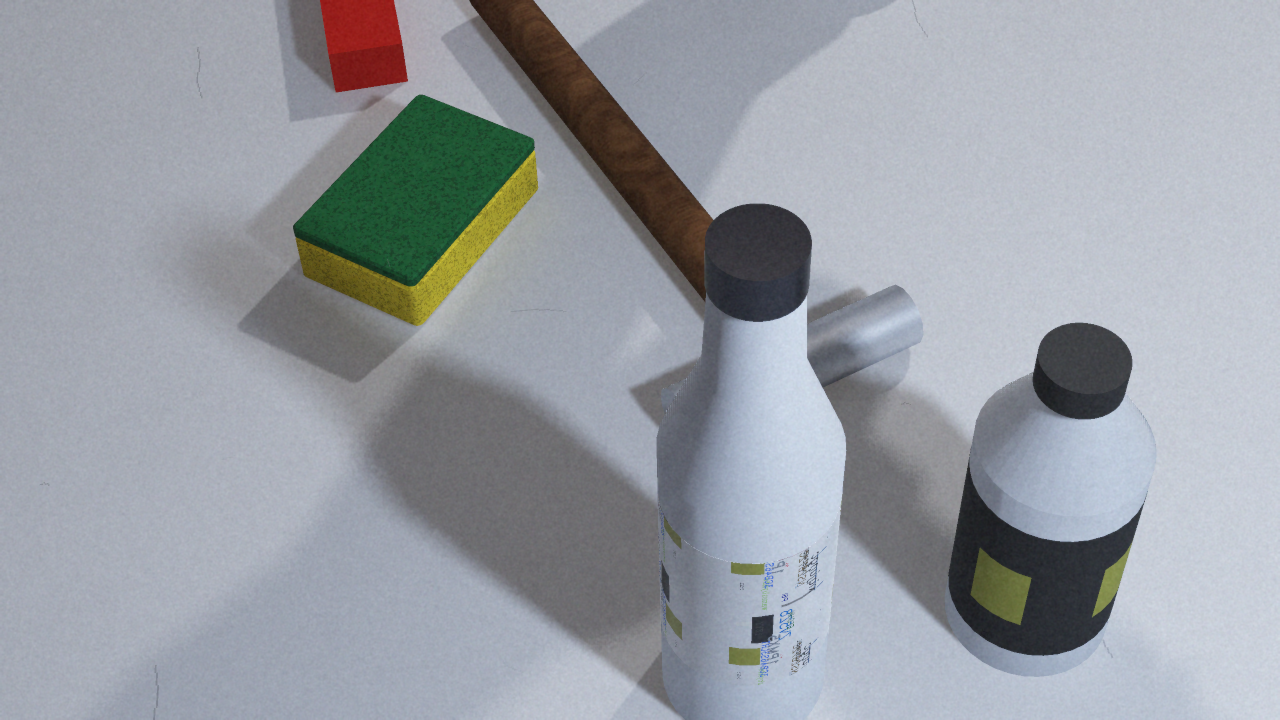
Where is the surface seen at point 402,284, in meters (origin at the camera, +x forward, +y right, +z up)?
(0.815, -0.100, 0.032)

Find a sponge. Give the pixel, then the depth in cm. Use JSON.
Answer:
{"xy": [417, 209], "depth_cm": 83.3}

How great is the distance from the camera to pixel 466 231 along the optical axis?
835 millimetres

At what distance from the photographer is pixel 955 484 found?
0.773 meters

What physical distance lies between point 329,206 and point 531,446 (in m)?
0.142

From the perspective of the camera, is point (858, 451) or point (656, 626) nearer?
point (656, 626)

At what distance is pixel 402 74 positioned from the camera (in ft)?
3.048

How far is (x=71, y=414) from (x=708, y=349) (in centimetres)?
34.9

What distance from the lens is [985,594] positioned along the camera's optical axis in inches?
27.21

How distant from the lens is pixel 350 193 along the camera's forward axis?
840 millimetres

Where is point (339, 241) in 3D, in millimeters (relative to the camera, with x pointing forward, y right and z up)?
(822, -127, 50)

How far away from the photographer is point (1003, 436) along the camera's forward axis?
645mm

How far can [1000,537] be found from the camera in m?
0.662

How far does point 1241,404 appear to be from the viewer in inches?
31.33

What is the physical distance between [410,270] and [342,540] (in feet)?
0.394

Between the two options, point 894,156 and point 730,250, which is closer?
point 730,250

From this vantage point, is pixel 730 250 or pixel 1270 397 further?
pixel 1270 397

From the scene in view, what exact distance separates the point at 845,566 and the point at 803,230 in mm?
236
